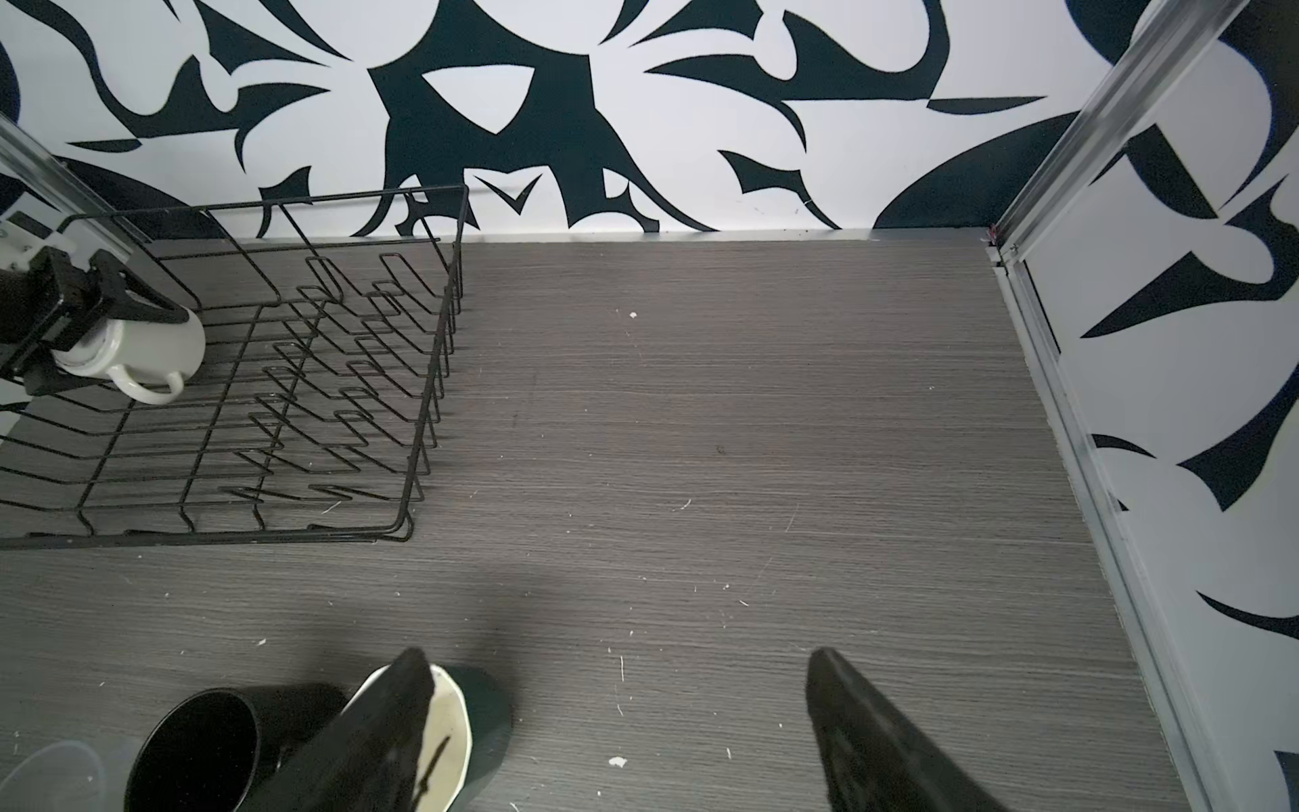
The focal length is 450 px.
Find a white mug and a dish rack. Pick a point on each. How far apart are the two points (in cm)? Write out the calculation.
White mug: pixel (132, 353), depth ≈ 41.6 cm
Dish rack: pixel (286, 449), depth ≈ 47.2 cm
Difference in the image plane ≈ 13.2 cm
Depth difference = 47.2 - 41.6 = 5.6 cm
Straight-line distance = √(difference in the image plane² + depth difference²) = √(13.2² + 5.6²) = 14.3 cm
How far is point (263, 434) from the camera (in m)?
0.48
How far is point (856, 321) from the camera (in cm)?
48.8
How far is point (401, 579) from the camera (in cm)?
40.9
